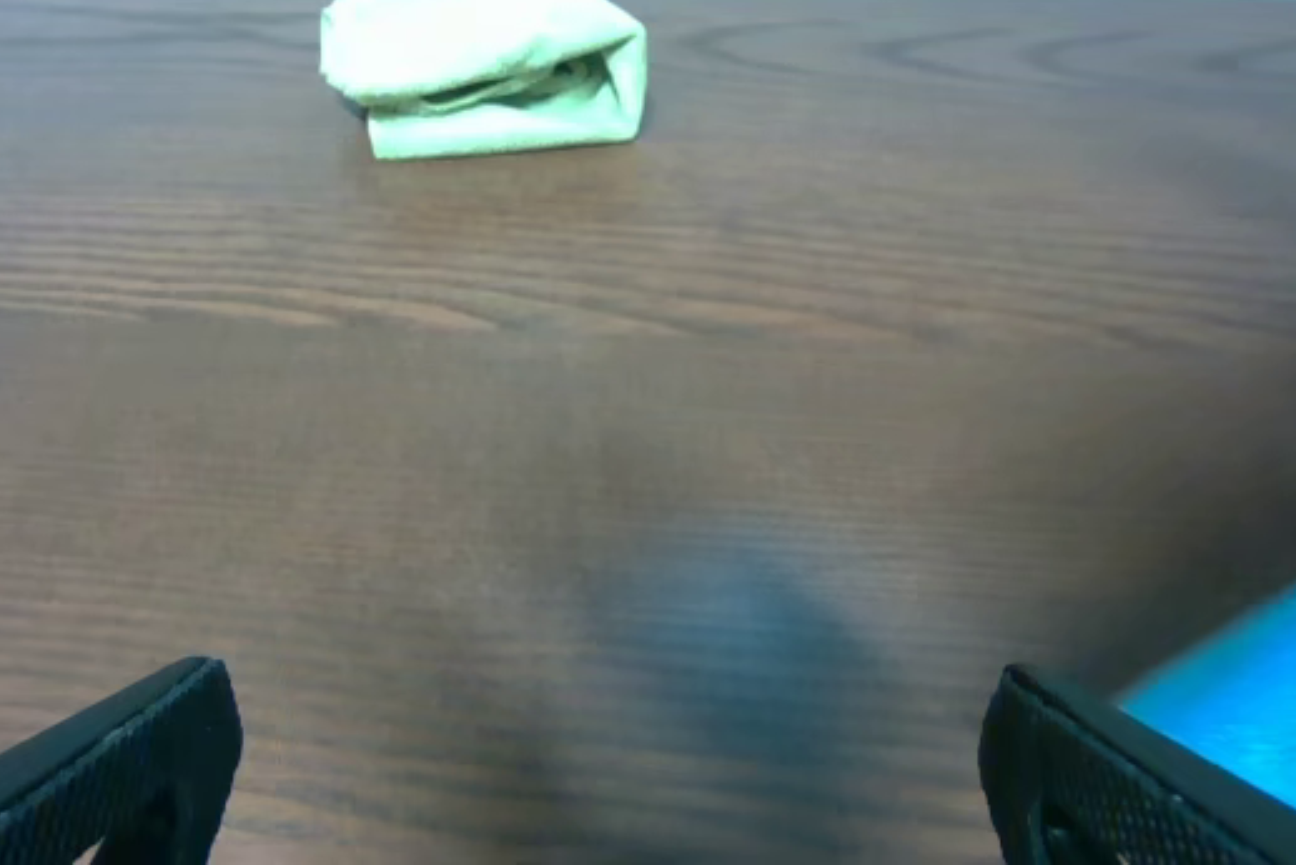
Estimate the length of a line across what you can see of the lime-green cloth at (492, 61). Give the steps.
True size: about 14.5 cm
Edges: (322, 61), (645, 61)
Size in the image = 645 - 322 = 323 px
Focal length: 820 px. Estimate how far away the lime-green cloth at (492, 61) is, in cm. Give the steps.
Depth = focal length * true size / size in the image = 820 * 14.5 / 323 = 36.8 cm
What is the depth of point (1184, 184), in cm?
39.3
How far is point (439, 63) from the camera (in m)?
0.357
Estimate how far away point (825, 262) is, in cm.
34.5
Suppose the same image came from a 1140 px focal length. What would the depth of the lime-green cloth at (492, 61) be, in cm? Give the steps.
Depth = focal length * true size / size in the image = 1140 * 14.5 / 323 = 51.2 cm
